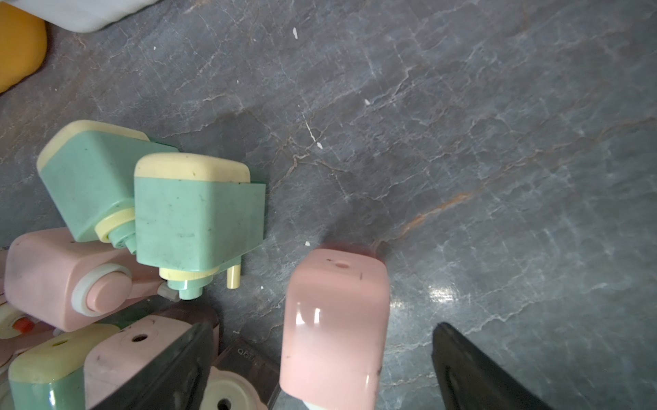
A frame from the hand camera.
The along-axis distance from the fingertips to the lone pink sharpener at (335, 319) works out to 1.4 centimetres.
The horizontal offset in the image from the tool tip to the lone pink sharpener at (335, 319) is 0.6 centimetres to the right.
